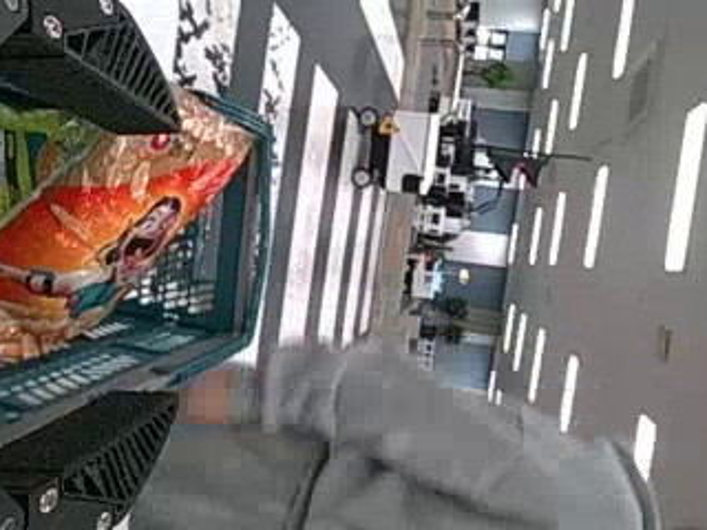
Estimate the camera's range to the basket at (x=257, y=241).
around 464 millimetres

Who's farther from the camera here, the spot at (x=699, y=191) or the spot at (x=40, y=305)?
the spot at (x=699, y=191)

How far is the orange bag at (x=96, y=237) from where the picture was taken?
around 273 millimetres

